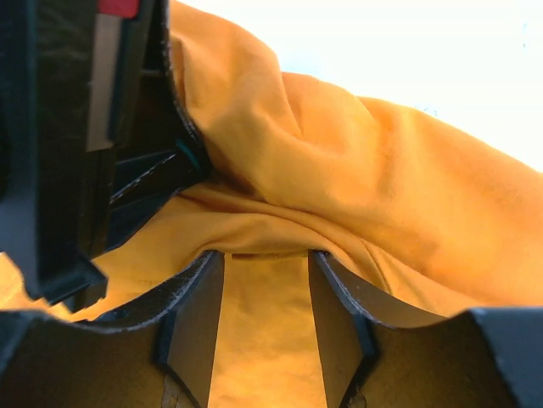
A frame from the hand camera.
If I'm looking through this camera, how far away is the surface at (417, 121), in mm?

Roughly 141 mm from the viewpoint.

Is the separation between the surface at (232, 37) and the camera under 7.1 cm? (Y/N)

N

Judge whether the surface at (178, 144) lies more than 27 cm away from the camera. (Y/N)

N

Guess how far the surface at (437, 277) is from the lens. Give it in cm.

It's about 13.9 cm away.

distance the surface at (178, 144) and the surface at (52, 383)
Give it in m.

0.107 m or so.

